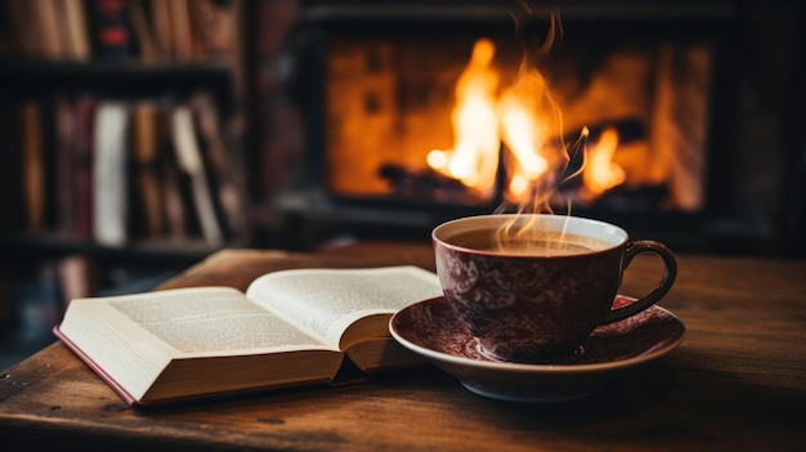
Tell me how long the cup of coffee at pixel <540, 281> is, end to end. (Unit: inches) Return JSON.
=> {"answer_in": 4.6}
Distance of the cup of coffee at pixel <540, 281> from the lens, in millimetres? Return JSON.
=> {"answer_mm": 650}
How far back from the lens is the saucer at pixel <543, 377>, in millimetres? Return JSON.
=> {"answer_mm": 631}
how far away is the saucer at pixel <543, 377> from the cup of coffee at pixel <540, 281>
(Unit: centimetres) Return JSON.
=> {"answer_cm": 4.9}
